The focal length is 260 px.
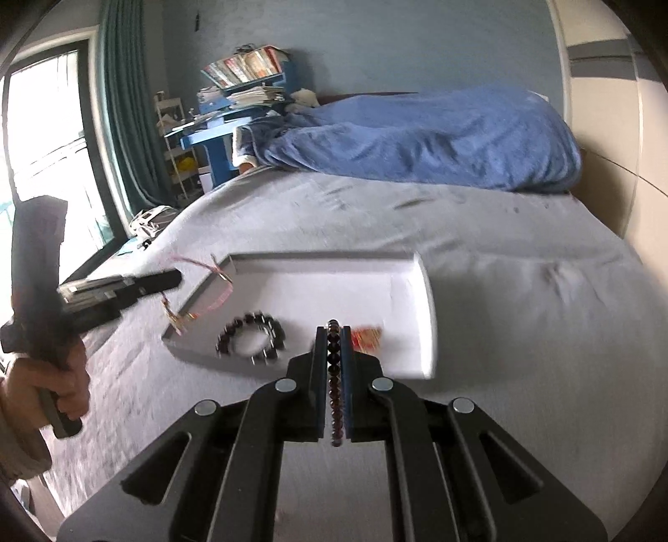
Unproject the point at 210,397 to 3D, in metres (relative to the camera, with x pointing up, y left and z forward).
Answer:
(-0.128, 0.125, 0.224)

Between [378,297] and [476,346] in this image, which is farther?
[378,297]

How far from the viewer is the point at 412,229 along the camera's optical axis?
0.48 metres

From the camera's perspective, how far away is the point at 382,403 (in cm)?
7.2

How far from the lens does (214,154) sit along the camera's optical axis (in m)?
1.72

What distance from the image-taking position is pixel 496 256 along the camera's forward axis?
1.230 feet

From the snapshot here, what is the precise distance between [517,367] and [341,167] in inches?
34.39

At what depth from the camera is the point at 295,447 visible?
179 millimetres

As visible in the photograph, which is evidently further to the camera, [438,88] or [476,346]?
[438,88]

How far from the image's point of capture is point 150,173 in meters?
1.59

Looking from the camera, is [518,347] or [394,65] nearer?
[518,347]

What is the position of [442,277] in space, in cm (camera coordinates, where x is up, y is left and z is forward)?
(-0.5, -16.2, 34.8)

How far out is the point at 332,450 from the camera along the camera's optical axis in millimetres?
175

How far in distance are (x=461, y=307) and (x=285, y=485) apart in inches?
10.83

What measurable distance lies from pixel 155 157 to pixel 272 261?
204.0 centimetres

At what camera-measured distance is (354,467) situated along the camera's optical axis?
0.16 m

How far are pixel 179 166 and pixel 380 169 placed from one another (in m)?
1.86
